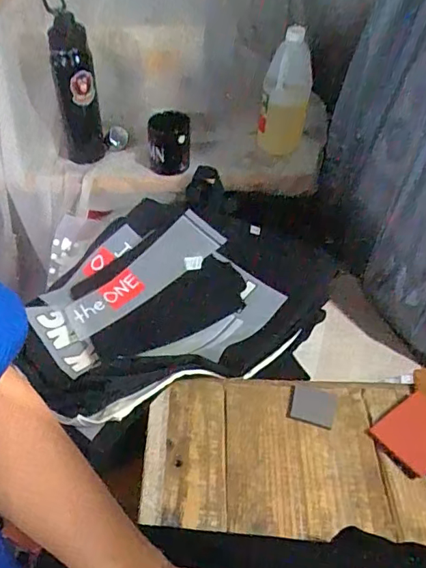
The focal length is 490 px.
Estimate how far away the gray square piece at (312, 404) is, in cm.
67.6
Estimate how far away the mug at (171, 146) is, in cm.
98.5
